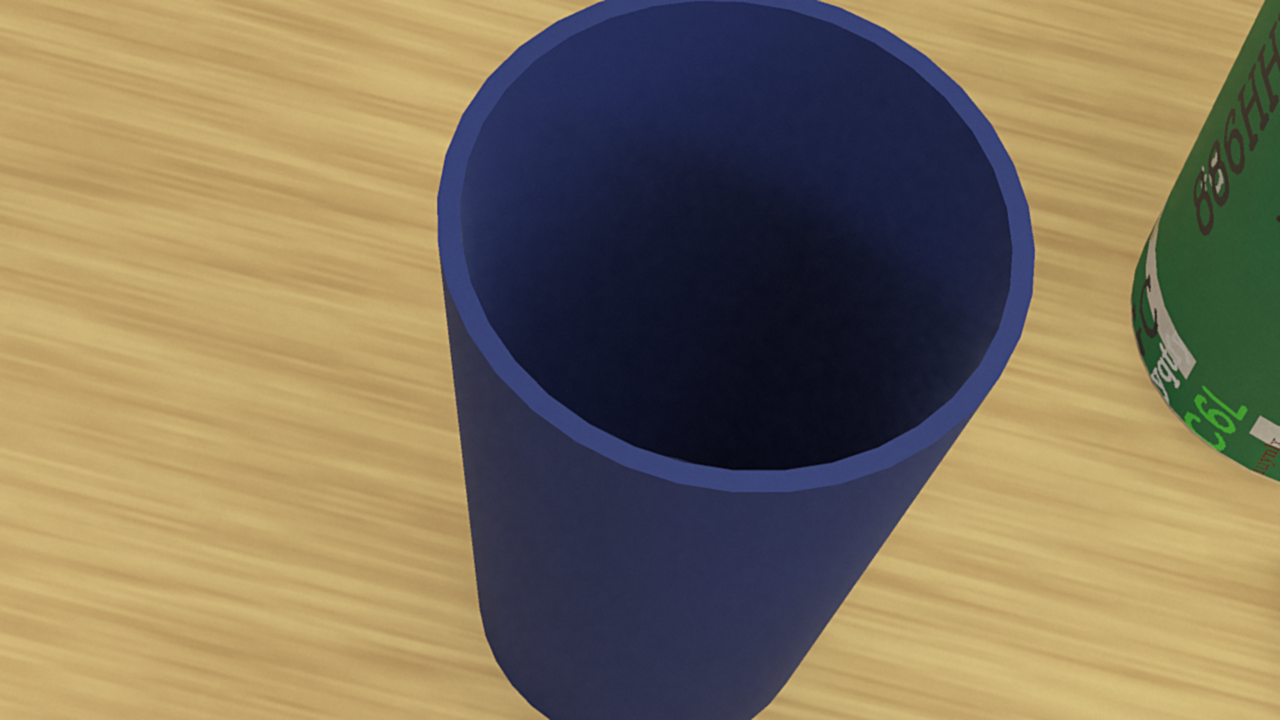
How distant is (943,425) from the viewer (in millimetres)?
347

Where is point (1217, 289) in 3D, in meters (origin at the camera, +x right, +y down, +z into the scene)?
(0.094, -0.011, 0.451)

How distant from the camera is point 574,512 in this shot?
14.22 inches

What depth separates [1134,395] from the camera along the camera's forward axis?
1.595 feet

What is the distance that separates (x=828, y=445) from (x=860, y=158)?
59mm

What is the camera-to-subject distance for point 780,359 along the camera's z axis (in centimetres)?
43.4

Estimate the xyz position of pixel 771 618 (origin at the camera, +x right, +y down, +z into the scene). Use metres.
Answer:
(0.018, 0.036, 0.389)

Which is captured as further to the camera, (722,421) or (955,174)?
(722,421)

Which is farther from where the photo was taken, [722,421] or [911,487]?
[722,421]

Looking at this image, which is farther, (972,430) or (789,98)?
(972,430)

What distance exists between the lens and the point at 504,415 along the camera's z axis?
35.3 centimetres

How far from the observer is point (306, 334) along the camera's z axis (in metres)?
0.47

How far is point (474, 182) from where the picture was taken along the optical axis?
367 millimetres

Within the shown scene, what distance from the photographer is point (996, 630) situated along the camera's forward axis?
46.0 cm

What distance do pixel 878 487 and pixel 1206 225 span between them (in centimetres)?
12.3

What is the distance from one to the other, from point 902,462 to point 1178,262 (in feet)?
0.44

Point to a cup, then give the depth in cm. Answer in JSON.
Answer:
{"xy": [710, 324], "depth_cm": 43.5}

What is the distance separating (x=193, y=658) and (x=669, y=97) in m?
0.12
